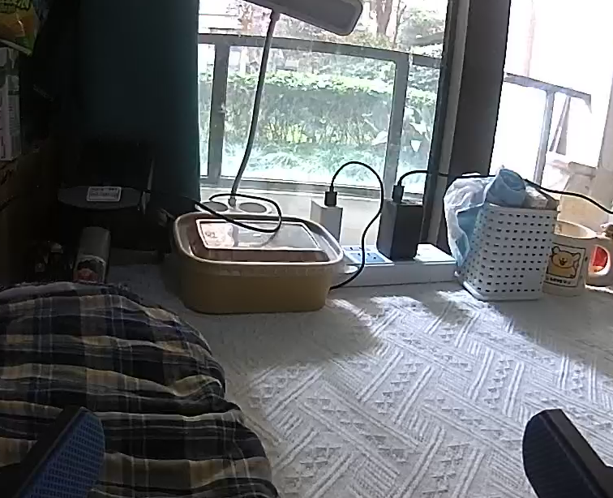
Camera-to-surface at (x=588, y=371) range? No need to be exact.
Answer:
409 mm
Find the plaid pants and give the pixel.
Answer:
(x=146, y=397)
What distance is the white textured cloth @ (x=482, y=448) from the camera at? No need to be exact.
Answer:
307 mm
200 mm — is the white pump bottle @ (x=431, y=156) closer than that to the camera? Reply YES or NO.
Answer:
I don't see a white pump bottle.
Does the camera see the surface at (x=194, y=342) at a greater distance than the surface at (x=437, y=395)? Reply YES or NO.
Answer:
NO
